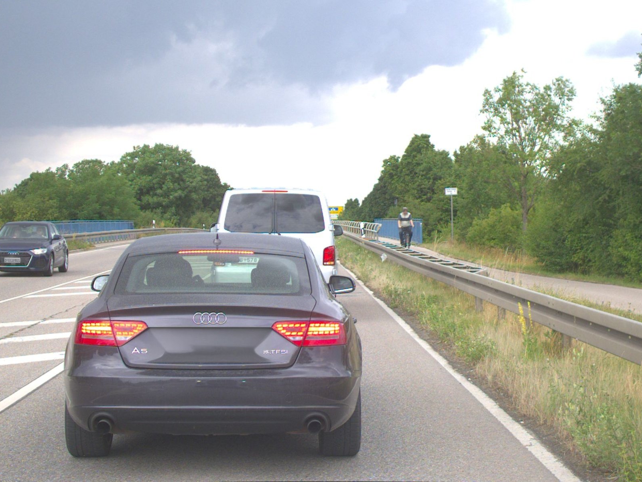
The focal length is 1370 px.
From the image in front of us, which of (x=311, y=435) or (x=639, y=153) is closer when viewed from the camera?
(x=311, y=435)

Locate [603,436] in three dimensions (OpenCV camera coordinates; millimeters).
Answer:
(1673, 1151, 8157)

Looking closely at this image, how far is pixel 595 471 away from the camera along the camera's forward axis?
818 centimetres

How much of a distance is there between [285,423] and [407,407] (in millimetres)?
3667

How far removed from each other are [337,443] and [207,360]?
94cm

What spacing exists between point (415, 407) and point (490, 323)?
5668 mm

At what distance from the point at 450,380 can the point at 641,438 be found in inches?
204

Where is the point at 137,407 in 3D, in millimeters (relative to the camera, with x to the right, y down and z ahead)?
(-1020, 919, 7646)

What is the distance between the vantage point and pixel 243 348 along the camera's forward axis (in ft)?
25.3

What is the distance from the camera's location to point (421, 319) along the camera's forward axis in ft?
67.2

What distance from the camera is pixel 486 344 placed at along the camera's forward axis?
13.9m

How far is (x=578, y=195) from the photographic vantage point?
36823 mm

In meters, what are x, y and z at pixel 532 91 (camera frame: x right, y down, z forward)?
(6.89, -4.85, 44.83)

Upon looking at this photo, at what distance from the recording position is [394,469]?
8.40 m

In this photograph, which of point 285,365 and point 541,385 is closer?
point 285,365

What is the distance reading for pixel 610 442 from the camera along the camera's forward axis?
786 centimetres

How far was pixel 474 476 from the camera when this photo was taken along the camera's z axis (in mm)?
8194

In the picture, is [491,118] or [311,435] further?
[491,118]

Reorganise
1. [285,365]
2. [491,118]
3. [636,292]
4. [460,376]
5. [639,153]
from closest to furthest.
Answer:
[285,365] < [460,376] < [636,292] < [639,153] < [491,118]

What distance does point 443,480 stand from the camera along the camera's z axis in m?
8.02

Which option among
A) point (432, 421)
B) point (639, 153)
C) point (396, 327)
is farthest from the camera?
point (639, 153)

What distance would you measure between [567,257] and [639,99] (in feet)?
29.2

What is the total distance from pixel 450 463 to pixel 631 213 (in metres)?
26.9
